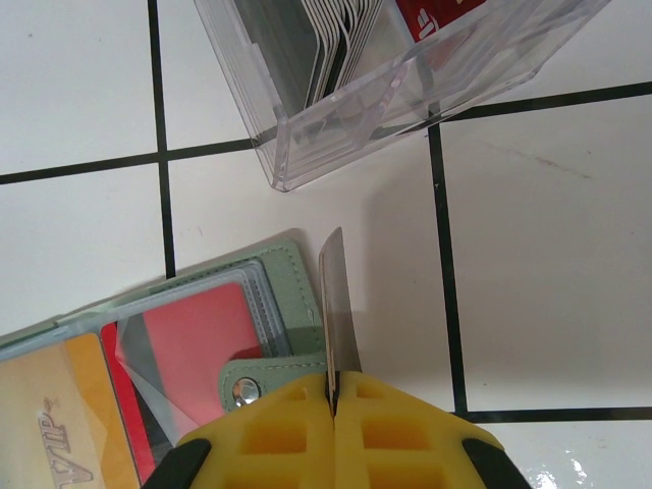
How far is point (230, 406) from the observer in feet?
0.45

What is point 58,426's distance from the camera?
15.6 cm

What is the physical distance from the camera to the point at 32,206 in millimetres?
161

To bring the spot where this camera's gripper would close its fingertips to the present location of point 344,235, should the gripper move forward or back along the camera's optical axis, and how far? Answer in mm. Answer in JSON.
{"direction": "forward", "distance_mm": 46}

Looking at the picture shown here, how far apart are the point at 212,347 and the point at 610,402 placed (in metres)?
0.13

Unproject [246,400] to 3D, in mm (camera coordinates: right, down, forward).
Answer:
(-27, 51, 135)

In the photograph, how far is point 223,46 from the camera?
0.15m

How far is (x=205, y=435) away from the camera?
0.07 metres

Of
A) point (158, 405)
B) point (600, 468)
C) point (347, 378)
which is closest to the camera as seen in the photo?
point (347, 378)

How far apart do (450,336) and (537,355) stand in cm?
2.7

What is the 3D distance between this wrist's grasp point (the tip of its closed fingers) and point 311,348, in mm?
45

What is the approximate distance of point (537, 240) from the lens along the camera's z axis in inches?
5.06

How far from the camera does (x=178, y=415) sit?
14.3 centimetres

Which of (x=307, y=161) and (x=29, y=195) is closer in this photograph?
(x=307, y=161)

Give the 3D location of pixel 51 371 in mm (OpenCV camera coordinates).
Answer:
(-108, 48, 158)

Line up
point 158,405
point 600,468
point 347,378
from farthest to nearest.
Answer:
point 158,405 > point 600,468 > point 347,378

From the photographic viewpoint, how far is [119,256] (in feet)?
0.51

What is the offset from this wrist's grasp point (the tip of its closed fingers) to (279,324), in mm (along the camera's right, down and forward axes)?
(-18, -8, 47)

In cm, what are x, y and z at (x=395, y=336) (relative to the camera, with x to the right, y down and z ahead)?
(2.4, 3.0, 13.5)

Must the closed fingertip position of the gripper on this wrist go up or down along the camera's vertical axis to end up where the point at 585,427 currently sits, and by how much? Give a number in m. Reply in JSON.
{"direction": "down", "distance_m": 0.022}

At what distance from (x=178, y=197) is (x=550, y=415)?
0.484ft

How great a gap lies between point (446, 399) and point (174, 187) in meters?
0.12

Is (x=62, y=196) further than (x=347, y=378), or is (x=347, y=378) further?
(x=62, y=196)

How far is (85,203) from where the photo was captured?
15.7 cm

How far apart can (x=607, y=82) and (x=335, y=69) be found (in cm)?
9.4

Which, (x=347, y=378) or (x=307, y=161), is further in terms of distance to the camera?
(x=307, y=161)

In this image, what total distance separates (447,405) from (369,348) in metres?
0.03
